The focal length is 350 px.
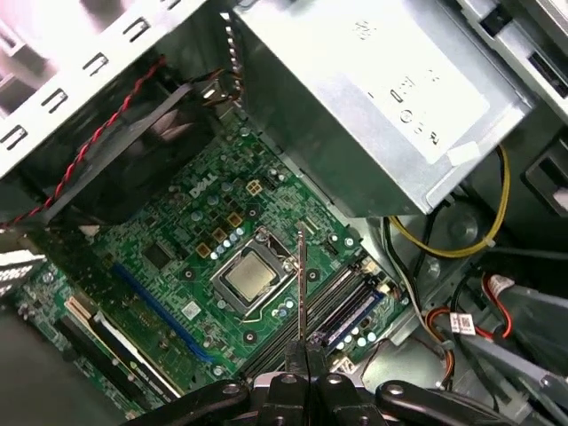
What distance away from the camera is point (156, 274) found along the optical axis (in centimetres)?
29.9

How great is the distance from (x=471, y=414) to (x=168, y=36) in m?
0.176

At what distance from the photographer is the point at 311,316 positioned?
301mm

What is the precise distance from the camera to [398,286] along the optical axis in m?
0.313

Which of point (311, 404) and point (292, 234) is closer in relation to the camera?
point (311, 404)

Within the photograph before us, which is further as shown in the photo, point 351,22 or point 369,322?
point 369,322

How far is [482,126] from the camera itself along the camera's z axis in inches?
6.74

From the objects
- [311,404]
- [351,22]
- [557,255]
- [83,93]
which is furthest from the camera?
[557,255]

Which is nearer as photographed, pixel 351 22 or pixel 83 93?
pixel 83 93

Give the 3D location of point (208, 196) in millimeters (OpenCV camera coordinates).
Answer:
(-64, -18, 301)

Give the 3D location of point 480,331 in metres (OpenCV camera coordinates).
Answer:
(0.145, 0.083, 0.255)

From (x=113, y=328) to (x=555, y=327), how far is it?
30.1cm

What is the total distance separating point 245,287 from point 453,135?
19.8 cm

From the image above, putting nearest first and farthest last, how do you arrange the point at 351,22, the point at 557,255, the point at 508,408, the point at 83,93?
the point at 83,93
the point at 351,22
the point at 557,255
the point at 508,408

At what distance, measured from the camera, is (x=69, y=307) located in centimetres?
27.9

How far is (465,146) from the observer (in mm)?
170

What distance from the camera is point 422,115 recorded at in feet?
0.555

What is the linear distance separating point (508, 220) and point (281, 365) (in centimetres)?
23.3

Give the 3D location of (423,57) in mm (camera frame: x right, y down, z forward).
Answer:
(69, -78, 170)

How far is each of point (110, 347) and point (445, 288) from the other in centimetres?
27.9

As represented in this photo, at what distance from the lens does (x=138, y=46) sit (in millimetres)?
146

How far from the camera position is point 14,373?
0.807 feet

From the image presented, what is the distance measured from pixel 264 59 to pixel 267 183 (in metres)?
0.128
